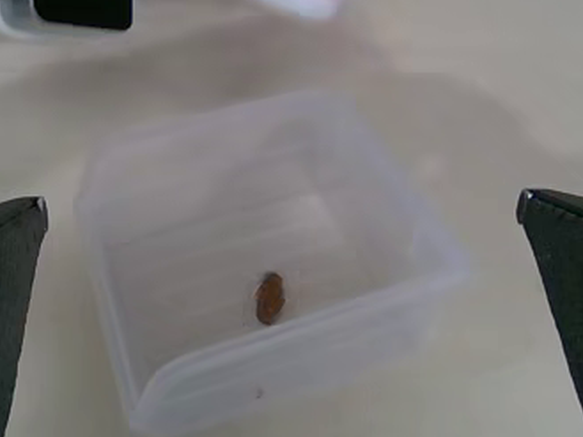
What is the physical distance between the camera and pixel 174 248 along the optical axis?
272 millimetres

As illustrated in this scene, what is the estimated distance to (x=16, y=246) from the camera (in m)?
0.09

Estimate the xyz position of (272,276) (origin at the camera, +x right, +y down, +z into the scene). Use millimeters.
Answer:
(-8, 21, 260)

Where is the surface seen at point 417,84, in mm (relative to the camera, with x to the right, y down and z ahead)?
(62, -68, 353)

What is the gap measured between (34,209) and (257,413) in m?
0.14

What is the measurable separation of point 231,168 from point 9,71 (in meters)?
0.14

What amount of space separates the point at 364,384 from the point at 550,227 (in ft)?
0.46

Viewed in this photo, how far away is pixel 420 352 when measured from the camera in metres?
0.24

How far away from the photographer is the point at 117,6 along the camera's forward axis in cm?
21.6

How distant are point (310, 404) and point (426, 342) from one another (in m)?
0.05

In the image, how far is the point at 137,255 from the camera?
267 mm

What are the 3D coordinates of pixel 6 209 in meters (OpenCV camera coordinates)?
(-0.038, -0.001, 0.090)

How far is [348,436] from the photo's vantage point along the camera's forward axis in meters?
0.22

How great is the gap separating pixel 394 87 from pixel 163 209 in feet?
0.44

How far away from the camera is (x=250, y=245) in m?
0.28

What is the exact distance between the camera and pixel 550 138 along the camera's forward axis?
325 mm

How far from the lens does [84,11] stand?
20.8cm
